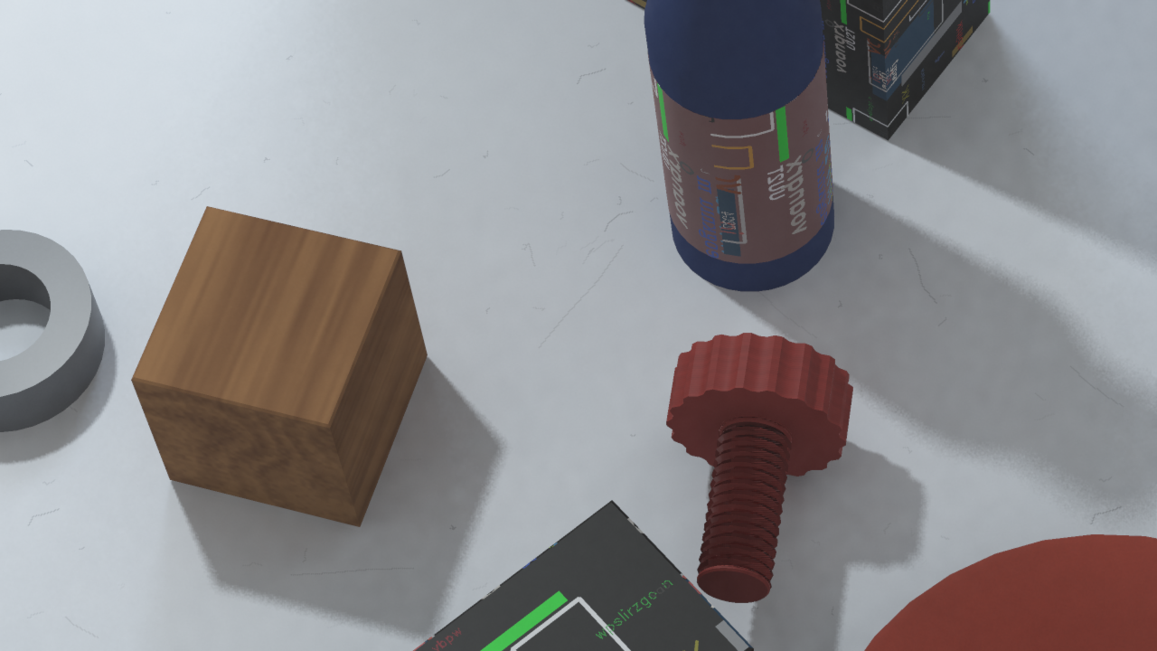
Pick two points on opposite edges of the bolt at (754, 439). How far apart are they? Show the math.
Physical size ≈ 7.0 cm
Edges: (729, 601), (771, 336)
Size in pixels = √((771 − 729)² + (601 − 336)²) = 268 px
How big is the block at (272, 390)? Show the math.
Physical size ≈ 7.8 cm
Edges: (246, 498), (313, 231)
Size in pixels = √((313 − 246)² + (498 − 231)²) = 275 px
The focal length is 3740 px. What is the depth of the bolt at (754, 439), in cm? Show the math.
Distance from the camera = focal length × physical size / size in pixels = 3740 × 7.0 / 268 = 97.7 cm
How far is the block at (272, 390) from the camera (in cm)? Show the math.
Distance from the camera = focal length × physical size / size in pixels = 3740 × 7.8 / 275 = 106.1 cm
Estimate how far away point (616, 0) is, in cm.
110.0
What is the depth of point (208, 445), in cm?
100.2
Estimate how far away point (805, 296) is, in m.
1.041
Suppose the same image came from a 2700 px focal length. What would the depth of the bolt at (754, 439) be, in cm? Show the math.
Distance from the camera = focal length × physical size / size in pixels = 2700 × 7.0 / 268 = 70.5 cm
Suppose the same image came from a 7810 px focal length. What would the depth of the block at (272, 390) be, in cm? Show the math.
Distance from the camera = focal length × physical size / size in pixels = 7810 × 7.8 / 275 = 221.5 cm
